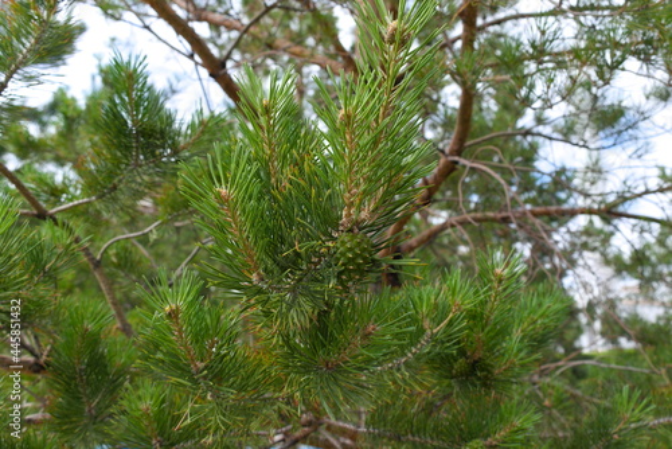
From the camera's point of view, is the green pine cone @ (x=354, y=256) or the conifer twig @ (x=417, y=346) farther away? The conifer twig
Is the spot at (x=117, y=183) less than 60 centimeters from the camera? Nope
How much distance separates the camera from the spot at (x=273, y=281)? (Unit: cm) ~60.1 centimeters
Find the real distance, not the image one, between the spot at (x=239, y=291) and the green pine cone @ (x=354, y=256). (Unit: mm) ~112 millimeters
